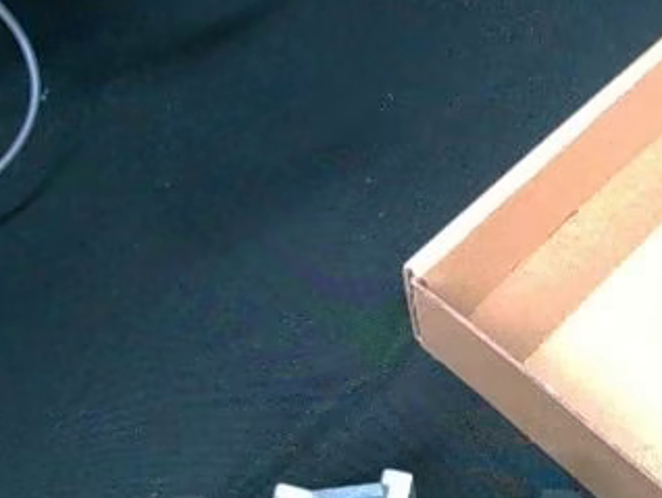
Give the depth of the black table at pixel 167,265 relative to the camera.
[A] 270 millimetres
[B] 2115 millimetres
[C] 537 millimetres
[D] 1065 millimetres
A
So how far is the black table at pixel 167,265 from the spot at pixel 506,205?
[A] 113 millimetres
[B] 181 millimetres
A
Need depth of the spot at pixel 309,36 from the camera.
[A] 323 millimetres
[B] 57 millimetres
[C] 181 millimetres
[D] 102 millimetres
A
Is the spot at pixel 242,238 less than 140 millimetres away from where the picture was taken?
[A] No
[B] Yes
A
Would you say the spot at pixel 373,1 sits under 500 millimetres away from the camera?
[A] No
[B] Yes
B
